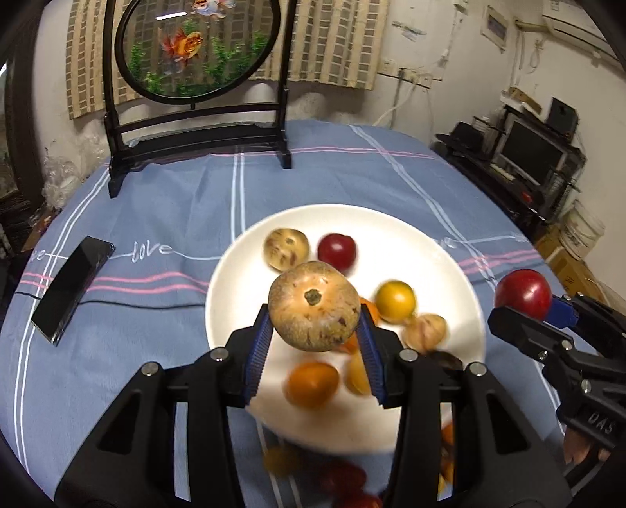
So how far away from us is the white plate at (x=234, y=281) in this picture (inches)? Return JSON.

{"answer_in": 8.1}

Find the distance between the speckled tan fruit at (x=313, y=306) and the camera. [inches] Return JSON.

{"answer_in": 4.0}

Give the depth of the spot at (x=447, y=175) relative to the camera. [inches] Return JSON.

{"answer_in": 18.5}

